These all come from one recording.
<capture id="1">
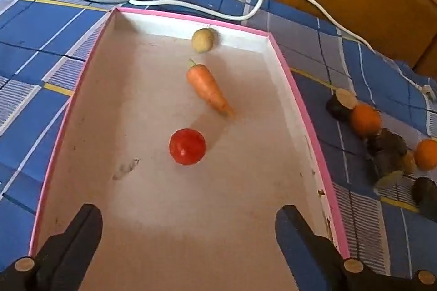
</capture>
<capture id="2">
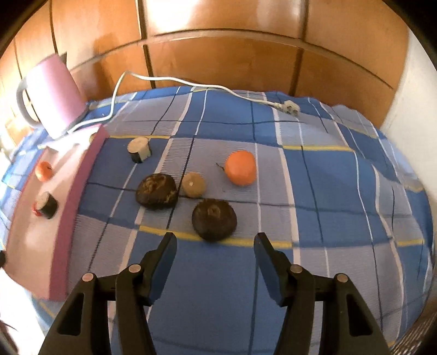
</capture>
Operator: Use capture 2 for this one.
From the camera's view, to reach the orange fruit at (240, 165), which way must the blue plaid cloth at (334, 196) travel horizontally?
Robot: left
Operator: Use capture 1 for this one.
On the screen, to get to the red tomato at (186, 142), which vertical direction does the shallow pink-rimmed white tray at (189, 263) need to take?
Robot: up
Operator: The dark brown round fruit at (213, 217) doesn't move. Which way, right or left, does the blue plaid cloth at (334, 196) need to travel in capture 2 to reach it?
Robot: left
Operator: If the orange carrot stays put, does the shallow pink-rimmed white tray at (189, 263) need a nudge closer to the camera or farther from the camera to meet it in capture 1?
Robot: farther
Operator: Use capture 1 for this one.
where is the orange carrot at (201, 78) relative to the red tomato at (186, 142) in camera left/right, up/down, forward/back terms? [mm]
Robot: right: 13 mm, then up: 53 mm, then forward: 55 mm
